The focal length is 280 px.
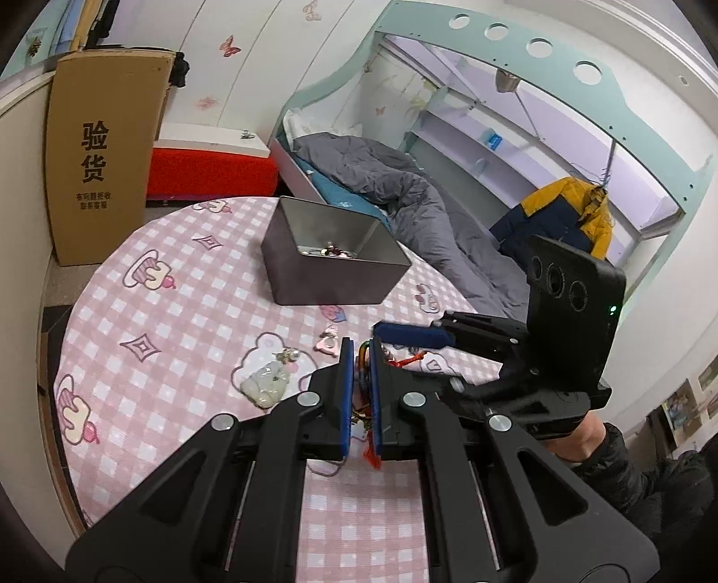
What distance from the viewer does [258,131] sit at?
4.858 ft

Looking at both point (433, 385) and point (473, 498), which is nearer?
point (473, 498)

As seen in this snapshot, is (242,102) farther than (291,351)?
Yes

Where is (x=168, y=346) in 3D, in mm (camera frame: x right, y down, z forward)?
(-147, 53, 169)

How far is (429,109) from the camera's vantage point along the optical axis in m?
1.985

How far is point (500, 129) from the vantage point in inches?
65.42

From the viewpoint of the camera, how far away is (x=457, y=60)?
169.6 cm

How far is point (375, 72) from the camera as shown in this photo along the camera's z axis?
60.65 inches

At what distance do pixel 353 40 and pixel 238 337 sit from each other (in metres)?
1.870

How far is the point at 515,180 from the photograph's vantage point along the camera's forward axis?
160.3 cm

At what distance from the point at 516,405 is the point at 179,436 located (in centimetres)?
20.2

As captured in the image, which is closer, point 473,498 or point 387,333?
point 473,498

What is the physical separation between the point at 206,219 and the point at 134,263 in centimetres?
11.2

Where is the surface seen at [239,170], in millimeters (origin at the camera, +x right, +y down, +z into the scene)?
(-633, -558, 1278)

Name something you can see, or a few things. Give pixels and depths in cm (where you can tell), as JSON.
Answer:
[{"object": "white-green pendant", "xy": [267, 384], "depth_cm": 19.7}, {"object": "cardboard box", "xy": [103, 153]}, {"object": "pink checked round table", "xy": [180, 314], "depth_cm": 19.4}, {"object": "red chest", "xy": [211, 171], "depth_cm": 117.7}, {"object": "bed", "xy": [404, 193], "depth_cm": 127.7}, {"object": "grey metal box", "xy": [332, 256]}]

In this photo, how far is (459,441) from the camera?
0.060 m

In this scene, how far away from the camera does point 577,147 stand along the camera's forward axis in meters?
1.279

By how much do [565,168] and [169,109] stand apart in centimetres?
244.6
